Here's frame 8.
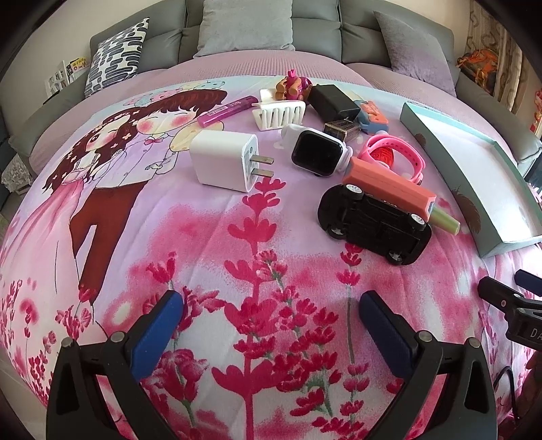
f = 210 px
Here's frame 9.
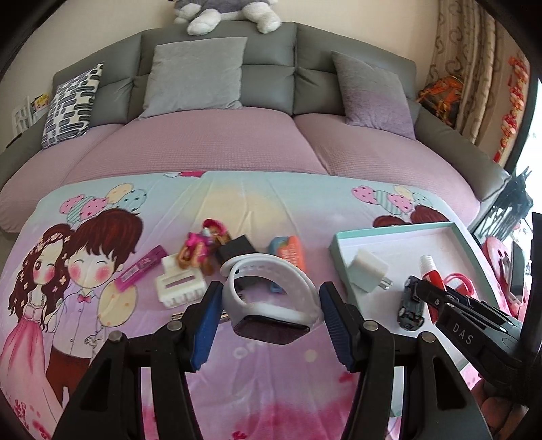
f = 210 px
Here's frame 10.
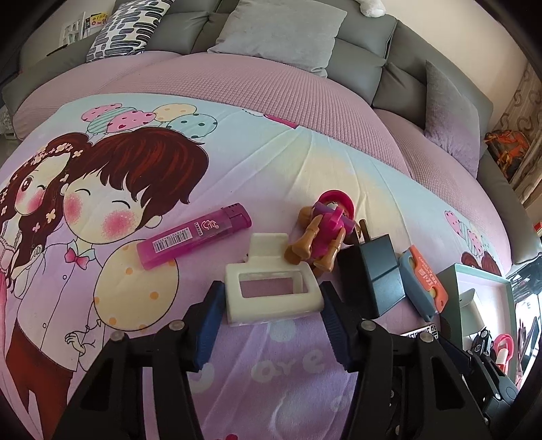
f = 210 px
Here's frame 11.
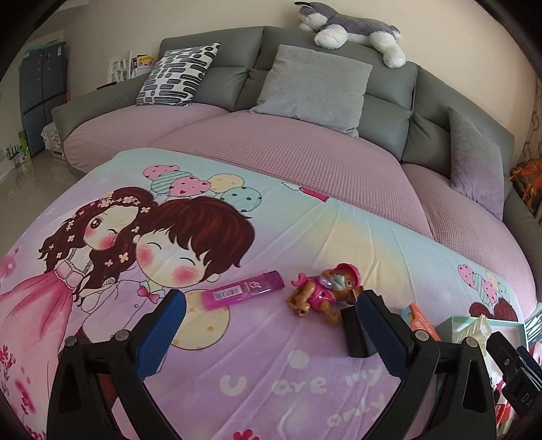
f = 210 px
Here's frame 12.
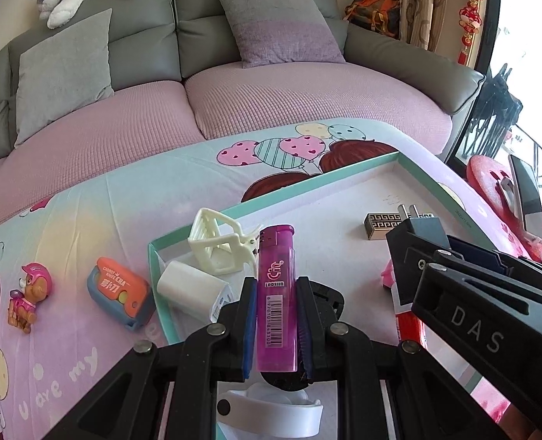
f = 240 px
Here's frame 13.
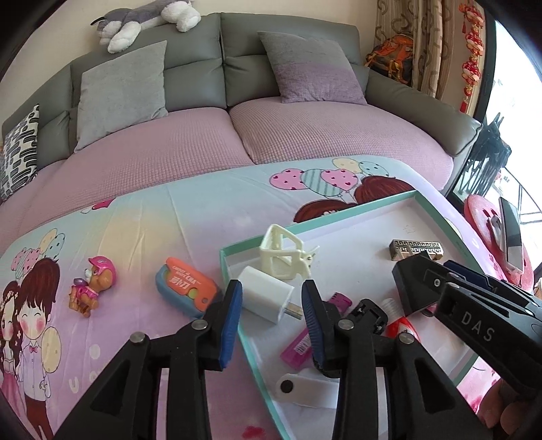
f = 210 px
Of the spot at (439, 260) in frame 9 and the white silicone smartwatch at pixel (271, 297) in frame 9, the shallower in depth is the white silicone smartwatch at pixel (271, 297) in frame 9.
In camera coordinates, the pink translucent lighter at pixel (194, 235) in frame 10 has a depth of thirteen centimetres.
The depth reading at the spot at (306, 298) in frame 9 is twelve centimetres.
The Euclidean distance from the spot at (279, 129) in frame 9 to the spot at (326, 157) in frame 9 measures seventeen centimetres.
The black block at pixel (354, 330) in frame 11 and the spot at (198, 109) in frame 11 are ninety-five centimetres apart.
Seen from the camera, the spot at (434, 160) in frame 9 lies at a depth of sixty-three centimetres.
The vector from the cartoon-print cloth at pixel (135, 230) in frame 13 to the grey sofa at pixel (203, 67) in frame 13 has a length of eighty-one centimetres.
